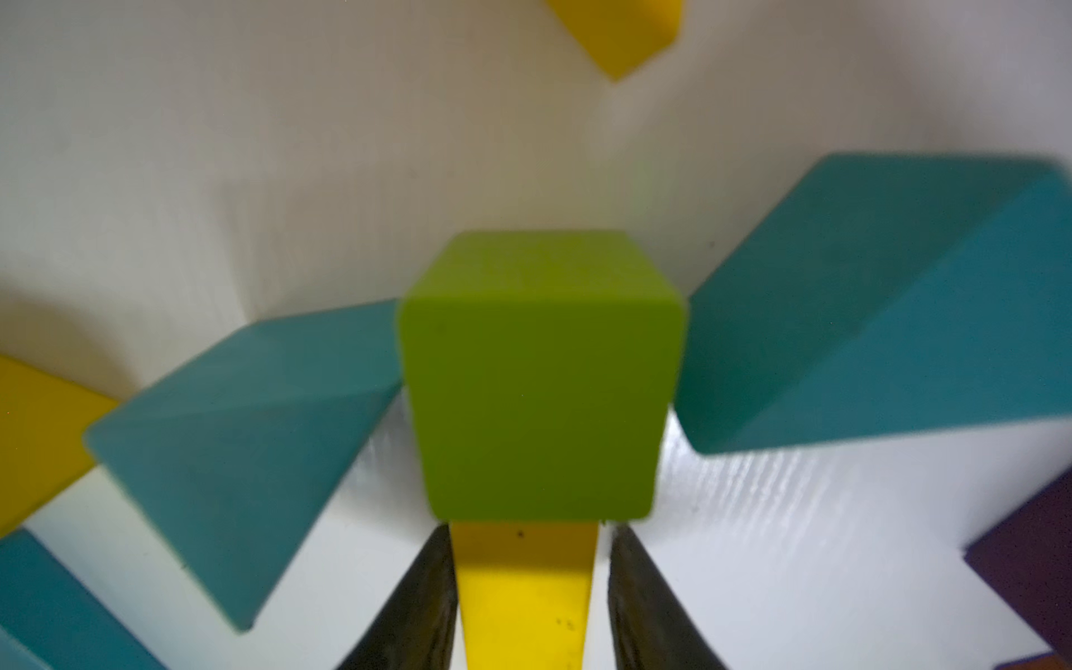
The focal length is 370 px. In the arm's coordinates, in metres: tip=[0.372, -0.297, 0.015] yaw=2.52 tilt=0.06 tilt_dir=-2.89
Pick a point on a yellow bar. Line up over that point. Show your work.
Yellow bar: at (522, 566)
Where the gripper would land: (536, 545)
Gap right in the image ≈ -0.003 m
Gap up in the image ≈ 0.015 m, after correcting for the viewing angle (in raw pixels, the point is below the landing spot)
Image right, in the arm's axes = (cos(yaw), sin(yaw)) = (cos(2.52), sin(2.52)) = (-0.813, 0.582)
Image up, in the arm's axes = (-sin(yaw), cos(yaw)) = (-0.582, -0.813)
Move = gap right * image right + gap up * image up = -0.003 * (-0.813, 0.582) + 0.015 * (-0.582, -0.813) = (-0.006, -0.014) m
Target = tip + move = (0.372, -0.297) + (-0.006, -0.014) = (0.366, -0.311) m
Distance to move = sqrt((-0.006)^2 + (-0.014)^2) = 0.015 m
Lined up before moving (within 0.02 m)? 0.015 < 0.02, so yes
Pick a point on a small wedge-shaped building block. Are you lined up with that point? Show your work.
Small wedge-shaped building block: at (232, 448)
Where the gripper would land: (536, 545)
Gap right in the image ≈ -0.038 m
Gap up in the image ≈ 0.054 m
Image right, in the arm's axes = (cos(yaw), sin(yaw)) = (cos(2.52), sin(2.52)) = (-0.813, 0.582)
Image up, in the arm's axes = (-sin(yaw), cos(yaw)) = (-0.582, -0.813)
Move = gap right * image right + gap up * image up = -0.038 * (-0.813, 0.582) + 0.054 * (-0.582, -0.813) = (-0.001, -0.066) m
Target = tip + move = (0.372, -0.297) + (-0.001, -0.066) = (0.371, -0.363) m
Distance to move = sqrt((-0.001)^2 + (-0.066)^2) = 0.066 m
Lined up (within 0.02 m)? 0.066 >= 0.02, so no
